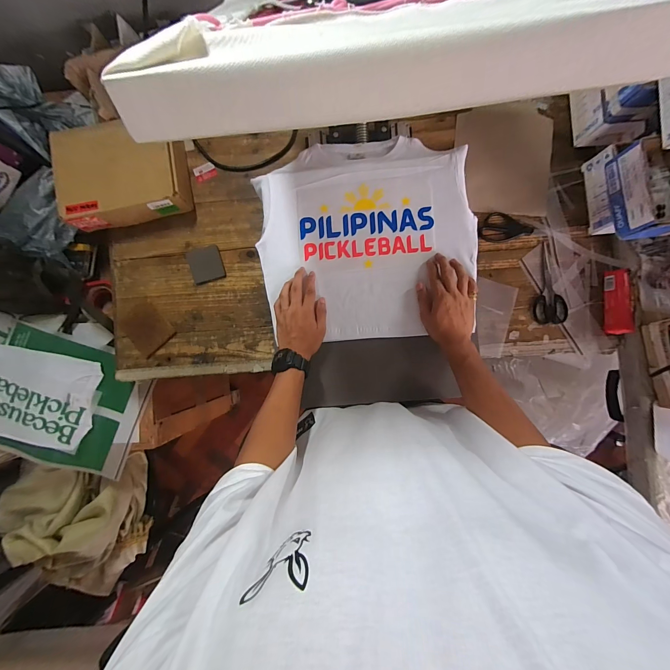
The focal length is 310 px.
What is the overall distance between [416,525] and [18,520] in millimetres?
1255

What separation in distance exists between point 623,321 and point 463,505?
26.19 inches

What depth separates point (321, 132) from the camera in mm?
677

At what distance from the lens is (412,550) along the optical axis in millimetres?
212

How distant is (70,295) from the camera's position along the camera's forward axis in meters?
0.772

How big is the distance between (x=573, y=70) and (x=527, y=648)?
1.157ft

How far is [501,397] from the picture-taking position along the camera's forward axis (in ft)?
1.455

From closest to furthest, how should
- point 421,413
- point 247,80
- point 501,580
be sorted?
point 501,580, point 247,80, point 421,413

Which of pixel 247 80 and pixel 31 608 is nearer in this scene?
pixel 247 80

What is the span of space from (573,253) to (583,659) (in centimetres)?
76.3

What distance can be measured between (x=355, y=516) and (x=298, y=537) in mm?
46

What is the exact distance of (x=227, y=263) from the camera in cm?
73.2

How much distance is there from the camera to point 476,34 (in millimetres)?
198

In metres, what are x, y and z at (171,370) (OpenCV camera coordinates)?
(-0.389, 0.085, 0.736)

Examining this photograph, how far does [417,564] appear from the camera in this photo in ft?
0.663

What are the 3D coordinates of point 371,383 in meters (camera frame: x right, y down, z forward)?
(0.069, 0.091, 0.581)

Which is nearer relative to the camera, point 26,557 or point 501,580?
point 501,580

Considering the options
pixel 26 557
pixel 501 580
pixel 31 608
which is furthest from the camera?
pixel 31 608

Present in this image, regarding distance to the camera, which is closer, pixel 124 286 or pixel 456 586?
pixel 456 586

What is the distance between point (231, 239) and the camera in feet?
2.399

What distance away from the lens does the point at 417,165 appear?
22.89 inches

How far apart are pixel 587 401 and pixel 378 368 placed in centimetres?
78.8

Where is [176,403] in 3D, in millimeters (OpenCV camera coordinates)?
(-481, 208, 940)
